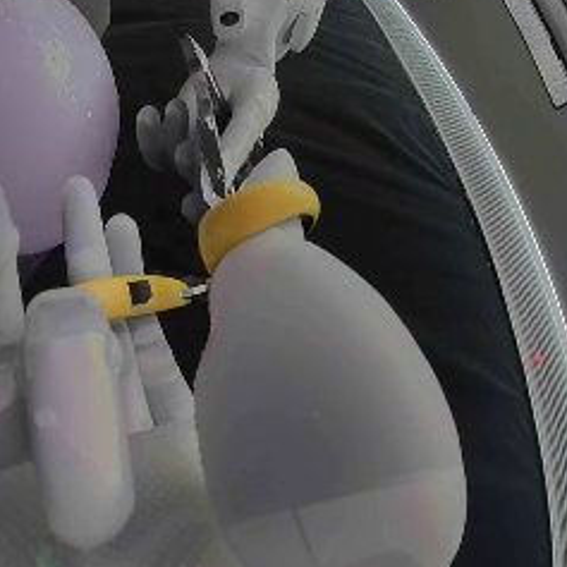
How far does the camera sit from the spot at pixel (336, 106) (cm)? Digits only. 138.0
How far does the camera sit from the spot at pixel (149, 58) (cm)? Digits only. 104.4
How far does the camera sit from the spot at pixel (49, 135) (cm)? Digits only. 15.0
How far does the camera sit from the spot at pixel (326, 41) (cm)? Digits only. 163.3
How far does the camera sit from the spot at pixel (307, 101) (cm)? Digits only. 130.1
